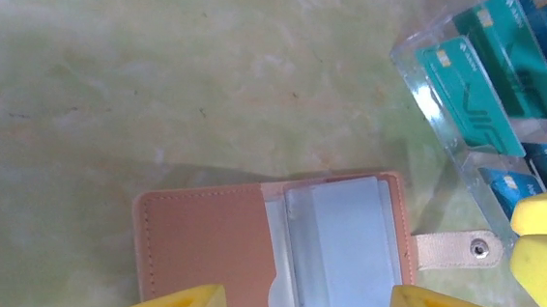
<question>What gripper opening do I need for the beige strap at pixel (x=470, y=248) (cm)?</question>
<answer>Somewhere near 2 cm.</answer>
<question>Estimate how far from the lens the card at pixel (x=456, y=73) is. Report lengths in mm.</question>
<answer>It's 238 mm away.</answer>
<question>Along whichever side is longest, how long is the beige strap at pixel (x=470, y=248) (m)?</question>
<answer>Roughly 0.05 m at its longest.</answer>
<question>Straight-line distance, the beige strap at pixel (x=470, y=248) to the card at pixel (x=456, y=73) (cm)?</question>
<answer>11 cm or so.</answer>
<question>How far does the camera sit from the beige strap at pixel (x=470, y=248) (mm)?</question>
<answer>The beige strap at pixel (x=470, y=248) sits about 217 mm away.</answer>
